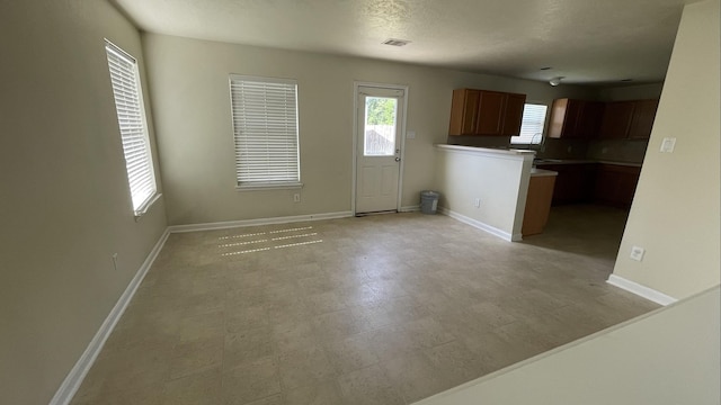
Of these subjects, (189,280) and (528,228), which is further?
(528,228)

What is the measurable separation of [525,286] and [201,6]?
3.90 metres

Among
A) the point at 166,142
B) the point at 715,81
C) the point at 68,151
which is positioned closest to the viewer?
the point at 68,151

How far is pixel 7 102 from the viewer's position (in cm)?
133

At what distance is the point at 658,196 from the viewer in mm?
2592

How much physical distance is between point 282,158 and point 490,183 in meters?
3.07

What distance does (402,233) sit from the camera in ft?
14.0

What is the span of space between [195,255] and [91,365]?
1603 millimetres

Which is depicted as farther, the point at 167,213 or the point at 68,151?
the point at 167,213

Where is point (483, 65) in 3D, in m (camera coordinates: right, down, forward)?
(1.93, -2.15, 4.66)

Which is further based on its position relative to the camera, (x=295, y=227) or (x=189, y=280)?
(x=295, y=227)

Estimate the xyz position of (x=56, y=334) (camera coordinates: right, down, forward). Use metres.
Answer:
(-1.58, 0.69, 1.55)

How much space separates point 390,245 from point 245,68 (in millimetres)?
2983

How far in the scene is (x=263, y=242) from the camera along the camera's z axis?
3.78 metres

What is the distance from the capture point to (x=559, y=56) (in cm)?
391

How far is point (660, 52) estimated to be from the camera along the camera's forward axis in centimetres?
356

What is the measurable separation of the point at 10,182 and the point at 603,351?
225 centimetres

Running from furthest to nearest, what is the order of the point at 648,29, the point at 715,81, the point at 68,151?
the point at 648,29
the point at 715,81
the point at 68,151

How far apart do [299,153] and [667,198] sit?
405cm

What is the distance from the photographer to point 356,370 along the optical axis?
182 centimetres

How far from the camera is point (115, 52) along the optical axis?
266 centimetres

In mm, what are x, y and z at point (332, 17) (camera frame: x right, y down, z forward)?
(-255, -1711, 2742)

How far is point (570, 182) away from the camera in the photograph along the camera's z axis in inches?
240
